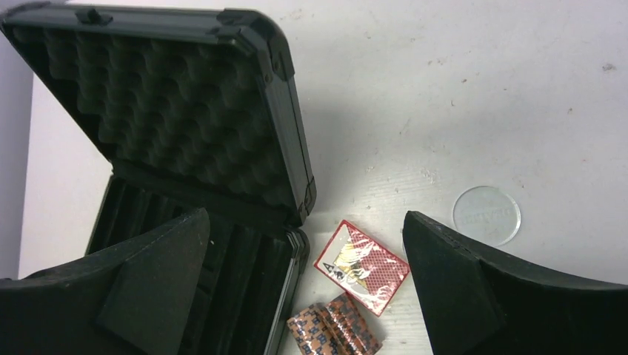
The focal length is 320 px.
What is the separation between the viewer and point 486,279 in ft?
0.262

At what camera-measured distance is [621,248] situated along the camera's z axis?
0.293 m

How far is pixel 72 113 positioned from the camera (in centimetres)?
40.3

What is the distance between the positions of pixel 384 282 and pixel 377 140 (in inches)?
6.47

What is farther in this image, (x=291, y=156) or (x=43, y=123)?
(x=43, y=123)

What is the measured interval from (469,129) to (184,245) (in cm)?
33.4

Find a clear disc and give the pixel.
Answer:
[486, 214]

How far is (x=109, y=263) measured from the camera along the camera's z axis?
83 mm

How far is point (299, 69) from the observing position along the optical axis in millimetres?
445

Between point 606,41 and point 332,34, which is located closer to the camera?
point 606,41

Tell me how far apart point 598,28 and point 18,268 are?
956mm

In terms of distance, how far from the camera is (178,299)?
0.382 feet

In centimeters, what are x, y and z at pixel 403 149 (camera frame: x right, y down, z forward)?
(10.9, -3.3, 37.8)

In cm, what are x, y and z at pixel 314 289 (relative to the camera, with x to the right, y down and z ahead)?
(0.3, 13.7, 38.9)

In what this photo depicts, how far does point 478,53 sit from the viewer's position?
0.365 m

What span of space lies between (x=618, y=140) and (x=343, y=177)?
0.274 meters

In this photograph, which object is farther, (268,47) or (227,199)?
(227,199)

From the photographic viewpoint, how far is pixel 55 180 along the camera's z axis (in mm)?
591
